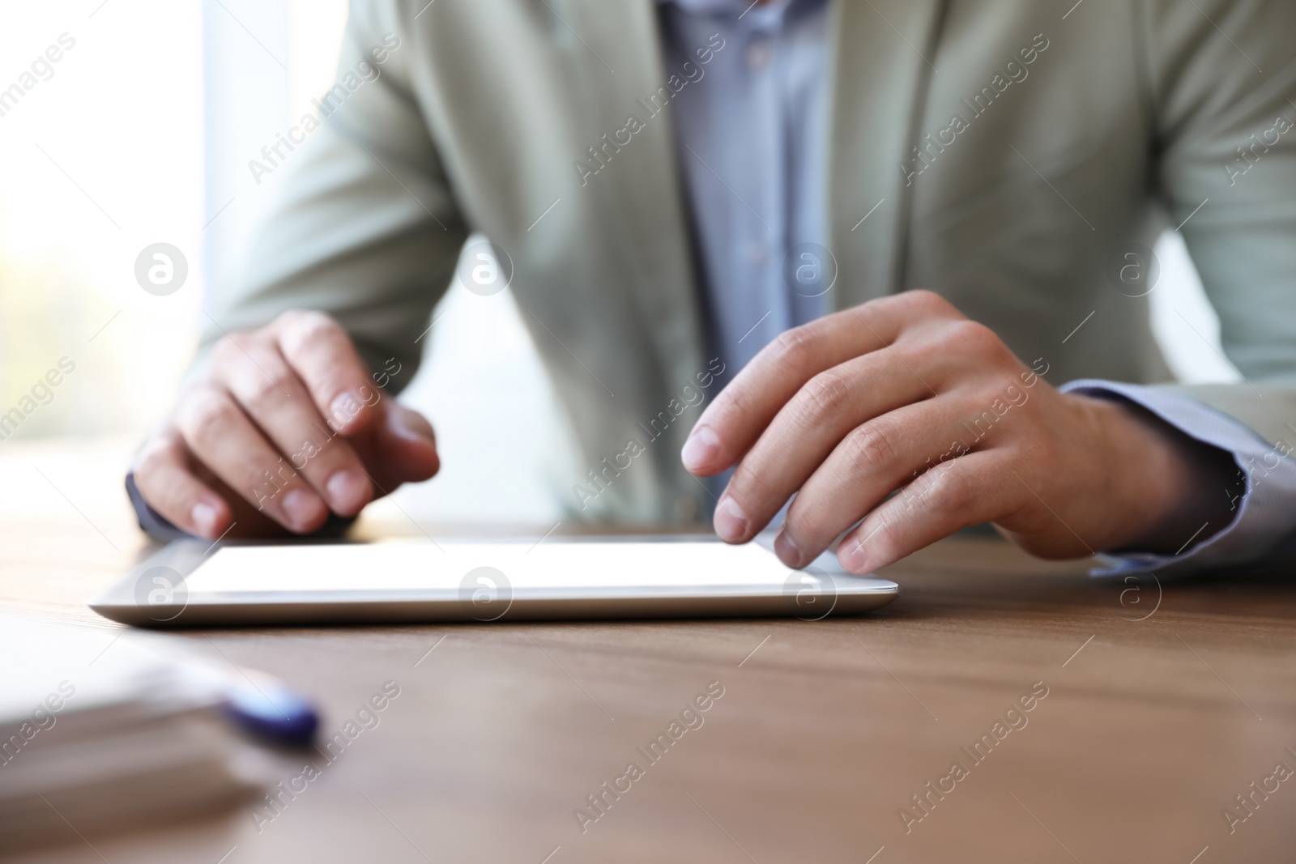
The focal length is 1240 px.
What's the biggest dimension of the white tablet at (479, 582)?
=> 0.242 meters
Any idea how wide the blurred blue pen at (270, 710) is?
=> 0.013 meters
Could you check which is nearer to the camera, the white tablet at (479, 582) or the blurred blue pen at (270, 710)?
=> the blurred blue pen
